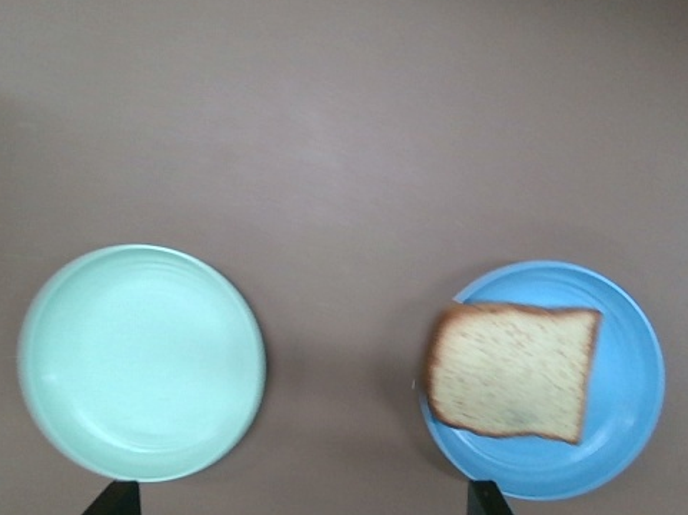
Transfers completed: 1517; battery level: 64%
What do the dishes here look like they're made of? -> They look like they're made of smooth plastic.
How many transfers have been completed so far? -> So far, 1517 transfers have been completed.
What distance lies between the bread at pixel (515,369) and the tips of the gripper? Answer in inches. Roughly is fine. Answer in JSON. -> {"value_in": 13}
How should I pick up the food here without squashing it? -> Gently, by its edges.
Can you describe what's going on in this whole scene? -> Two round plates sit on a plain greyish-brown surface, seen from above. The mint green one on the left is empty, while the blue one on the right holds a slice of bread that hangs slightly over its edge. Two dark gripper tips poke in at the bottom of the view.
